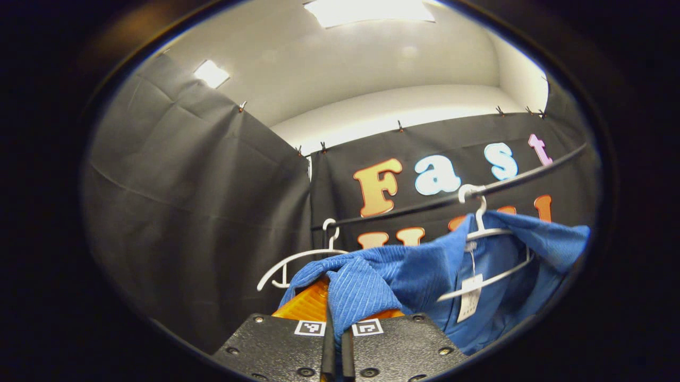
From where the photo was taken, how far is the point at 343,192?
0.95m

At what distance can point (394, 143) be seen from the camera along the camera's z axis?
899mm

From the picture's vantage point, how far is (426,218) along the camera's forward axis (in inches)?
26.53

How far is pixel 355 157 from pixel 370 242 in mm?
560

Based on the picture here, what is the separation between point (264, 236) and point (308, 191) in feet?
1.62

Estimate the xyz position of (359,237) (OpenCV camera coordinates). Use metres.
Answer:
(0.100, 0.247, 0.804)

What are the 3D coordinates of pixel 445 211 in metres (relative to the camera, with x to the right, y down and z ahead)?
(0.465, 0.093, 0.635)

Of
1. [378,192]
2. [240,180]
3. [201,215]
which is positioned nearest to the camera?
[201,215]

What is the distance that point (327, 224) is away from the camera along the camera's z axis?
431 millimetres

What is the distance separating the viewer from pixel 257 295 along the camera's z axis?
49.6 cm

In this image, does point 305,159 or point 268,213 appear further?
point 305,159

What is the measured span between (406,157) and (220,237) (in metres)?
0.94

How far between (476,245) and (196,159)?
31.56 inches

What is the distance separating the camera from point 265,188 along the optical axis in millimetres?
752

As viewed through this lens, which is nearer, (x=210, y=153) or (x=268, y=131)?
(x=210, y=153)

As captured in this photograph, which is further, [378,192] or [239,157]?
[378,192]

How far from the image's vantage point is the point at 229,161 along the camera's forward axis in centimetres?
58.8

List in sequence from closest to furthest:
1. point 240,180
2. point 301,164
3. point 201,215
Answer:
point 201,215, point 240,180, point 301,164

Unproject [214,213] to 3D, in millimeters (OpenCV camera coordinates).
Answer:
(-438, 79, 477)

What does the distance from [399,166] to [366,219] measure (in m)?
0.57

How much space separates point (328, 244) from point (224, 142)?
2.044 ft

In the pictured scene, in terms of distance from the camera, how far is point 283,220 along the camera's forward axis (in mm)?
801

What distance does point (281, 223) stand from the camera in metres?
0.78
